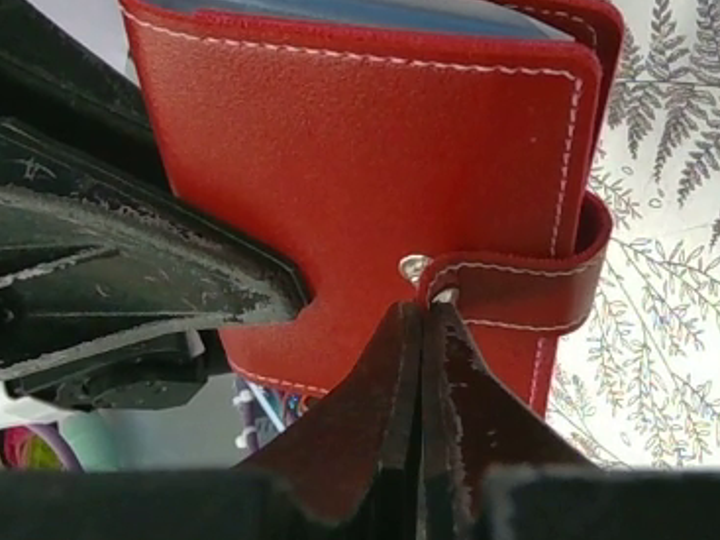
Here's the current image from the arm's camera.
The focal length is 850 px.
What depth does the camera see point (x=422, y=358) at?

roughly 115 millimeters

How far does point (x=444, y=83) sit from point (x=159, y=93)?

roughly 47 millimeters

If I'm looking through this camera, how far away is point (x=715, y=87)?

roughly 267 millimeters

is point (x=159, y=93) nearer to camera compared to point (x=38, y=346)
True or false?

true

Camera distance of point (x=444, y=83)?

roughly 119 millimeters

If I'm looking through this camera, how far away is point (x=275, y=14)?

roughly 123 millimeters

